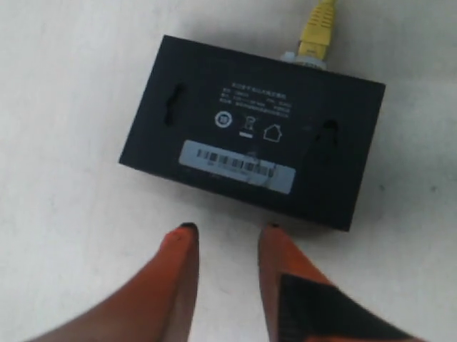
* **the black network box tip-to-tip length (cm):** 8.0
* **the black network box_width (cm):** 5.1
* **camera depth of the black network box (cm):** 11.9
